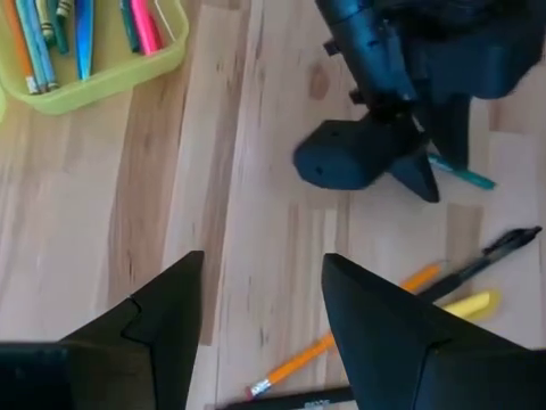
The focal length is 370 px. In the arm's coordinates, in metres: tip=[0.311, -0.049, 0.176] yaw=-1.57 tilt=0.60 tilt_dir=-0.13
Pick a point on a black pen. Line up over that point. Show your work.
Black pen: pixel (519, 237)
Going straight down, the gripper lands at: (231, 290)
Error right in the picture ≈ 0.238 m
Error up in the picture ≈ 0.042 m
Picture right, in the arm's axes = (cos(yaw), sin(yaw)) = (cos(-1.57), sin(-1.57)) = (0.001, -1.000)
Picture up, in the arm's axes = (-sin(yaw), cos(yaw)) = (1.000, 0.001)
Move = error right × picture right + error up × picture up = 0.238 × (0.001, -1.000) + 0.042 × (1.000, 0.001) = (0.042, -0.238) m
Goal = tip + move = (0.311, -0.049) + (0.042, -0.238) = (0.353, -0.287) m
Distance to move = √(0.042² + (-0.238)²) = 0.242 m
Lined up before the move (within 0.02 m)? 0.242 ≥ 0.02, so no
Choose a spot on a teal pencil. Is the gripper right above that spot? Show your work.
Teal pencil: pixel (31, 50)
Going straight down, the gripper lands at: (231, 290)
Error right in the picture ≈ -0.161 m
Error up in the picture ≈ 0.183 m
Picture right, in the arm's axes = (cos(yaw), sin(yaw)) = (cos(-1.57), sin(-1.57)) = (0.001, -1.000)
Picture up, in the arm's axes = (-sin(yaw), cos(yaw)) = (1.000, 0.001)
Move = error right × picture right + error up × picture up = -0.161 × (0.001, -1.000) + 0.183 × (1.000, 0.001) = (0.183, 0.161) m
Goal = tip + move = (0.311, -0.049) + (0.183, 0.161) = (0.494, 0.112) m
Distance to move = √(0.183² + 0.161²) = 0.244 m
Lined up (within 0.02 m)? 0.244 ≥ 0.02, so no
